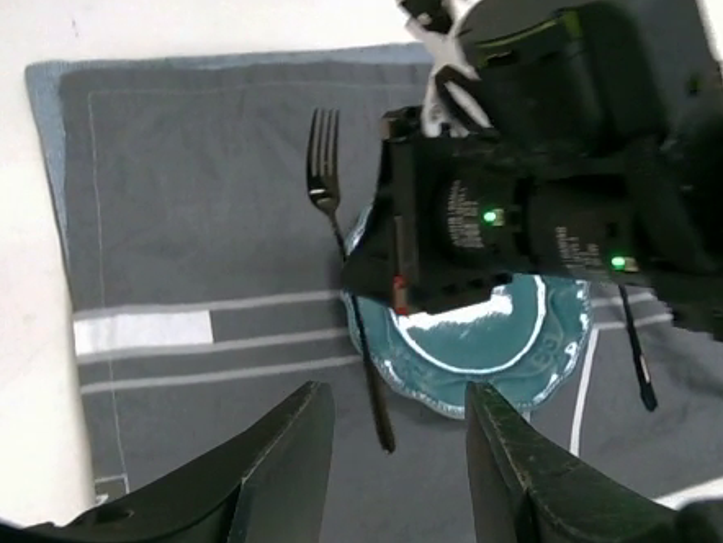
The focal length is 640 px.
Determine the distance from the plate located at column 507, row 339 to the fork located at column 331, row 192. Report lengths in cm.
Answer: About 19.4 centimeters, straight-line.
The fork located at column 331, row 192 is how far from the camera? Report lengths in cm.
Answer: Maybe 39.6 centimeters.
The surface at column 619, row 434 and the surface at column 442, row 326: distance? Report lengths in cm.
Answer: Just about 16.9 centimeters.
